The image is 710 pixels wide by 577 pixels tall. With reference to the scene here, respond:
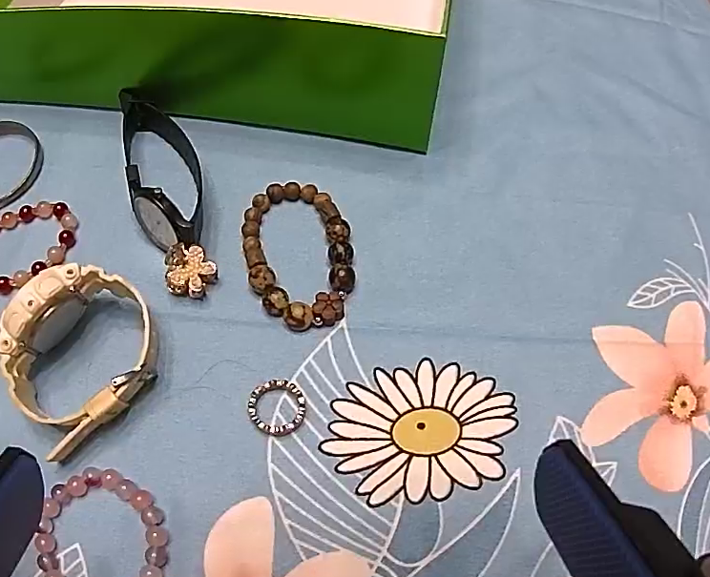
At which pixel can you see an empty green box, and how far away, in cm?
(207, 72), 26.6 cm

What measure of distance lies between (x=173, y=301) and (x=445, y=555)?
0.505 ft

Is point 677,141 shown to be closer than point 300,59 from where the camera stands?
No

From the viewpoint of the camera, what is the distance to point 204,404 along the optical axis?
0.226 meters

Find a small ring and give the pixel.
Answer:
[276, 407]

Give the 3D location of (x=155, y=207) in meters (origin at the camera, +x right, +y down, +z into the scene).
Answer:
(-0.084, -0.034, 0.236)

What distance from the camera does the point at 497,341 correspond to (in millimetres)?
244

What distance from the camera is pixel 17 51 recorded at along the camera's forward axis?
26.6 cm

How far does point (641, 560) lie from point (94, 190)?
0.282 meters

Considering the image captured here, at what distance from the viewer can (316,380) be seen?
0.233 meters

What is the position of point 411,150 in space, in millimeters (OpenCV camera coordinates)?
(29, -70, 292)

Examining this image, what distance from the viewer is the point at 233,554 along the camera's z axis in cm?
19.8

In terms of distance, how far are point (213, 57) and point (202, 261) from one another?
3.88 inches

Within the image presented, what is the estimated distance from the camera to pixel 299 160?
287 millimetres

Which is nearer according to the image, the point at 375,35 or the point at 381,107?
the point at 375,35

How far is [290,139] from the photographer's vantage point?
0.293 meters

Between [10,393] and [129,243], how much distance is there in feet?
0.304

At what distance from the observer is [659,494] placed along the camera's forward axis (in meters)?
0.213

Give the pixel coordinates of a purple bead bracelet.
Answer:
[104,553]

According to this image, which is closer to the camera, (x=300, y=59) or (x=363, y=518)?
(x=363, y=518)
